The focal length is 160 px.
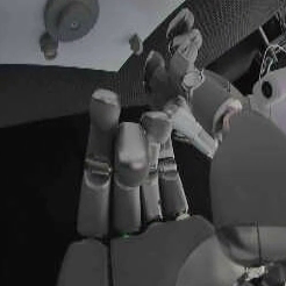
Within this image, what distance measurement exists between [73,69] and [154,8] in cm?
14.8

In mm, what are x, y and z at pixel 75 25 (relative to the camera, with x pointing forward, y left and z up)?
(144, 77, 94)

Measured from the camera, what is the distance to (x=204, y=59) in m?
0.519

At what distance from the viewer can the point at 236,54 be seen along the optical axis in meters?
0.994

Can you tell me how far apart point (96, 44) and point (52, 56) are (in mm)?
74

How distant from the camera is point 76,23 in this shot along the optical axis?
14.4 cm

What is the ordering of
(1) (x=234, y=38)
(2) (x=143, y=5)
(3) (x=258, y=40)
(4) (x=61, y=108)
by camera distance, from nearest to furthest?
(2) (x=143, y=5) → (4) (x=61, y=108) → (1) (x=234, y=38) → (3) (x=258, y=40)

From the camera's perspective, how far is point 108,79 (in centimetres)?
33.4

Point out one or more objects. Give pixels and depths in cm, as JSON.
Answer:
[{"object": "gear", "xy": [70, 9], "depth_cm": 12.8}]

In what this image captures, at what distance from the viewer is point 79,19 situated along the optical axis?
14.1 centimetres

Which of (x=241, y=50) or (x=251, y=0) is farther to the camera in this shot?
(x=241, y=50)

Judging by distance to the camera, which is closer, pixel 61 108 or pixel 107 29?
pixel 107 29

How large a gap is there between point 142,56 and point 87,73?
0.387 ft

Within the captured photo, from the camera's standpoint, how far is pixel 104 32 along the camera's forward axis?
203mm

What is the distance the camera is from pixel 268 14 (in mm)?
345

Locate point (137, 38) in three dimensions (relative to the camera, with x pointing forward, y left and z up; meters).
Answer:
(0.238, 0.014, 0.134)

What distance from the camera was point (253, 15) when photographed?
0.329 meters

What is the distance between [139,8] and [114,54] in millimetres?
85
